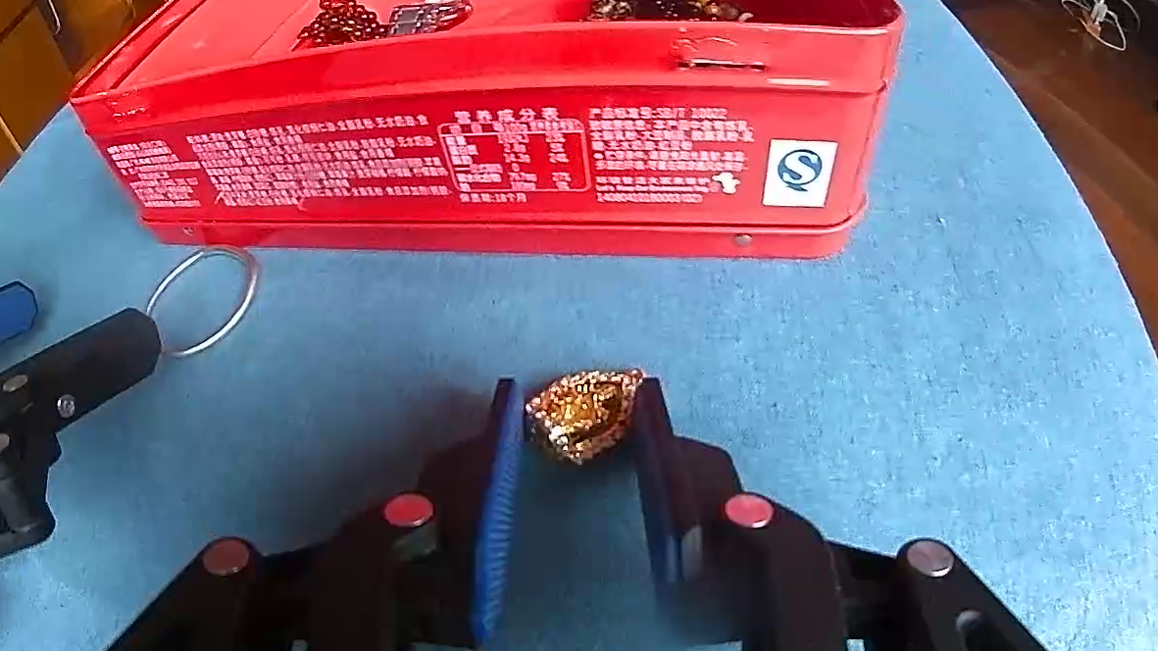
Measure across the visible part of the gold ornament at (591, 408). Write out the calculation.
Real size ~ 1.8 cm
Edges: (574, 374), (611, 449)
Size in pixels = sqrt((611 - 574)**2 + (449 - 374)**2) = 84 px
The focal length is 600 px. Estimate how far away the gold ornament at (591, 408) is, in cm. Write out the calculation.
Depth = focal length * real size / size in pixels = 600 * 1.8 / 84 = 12.9 cm
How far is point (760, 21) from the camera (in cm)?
24.0
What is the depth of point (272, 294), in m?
0.167
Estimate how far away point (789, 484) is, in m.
0.115
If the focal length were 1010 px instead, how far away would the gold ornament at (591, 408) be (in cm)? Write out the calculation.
Depth = focal length * real size / size in pixels = 1010 * 1.8 / 84 = 21.6 cm
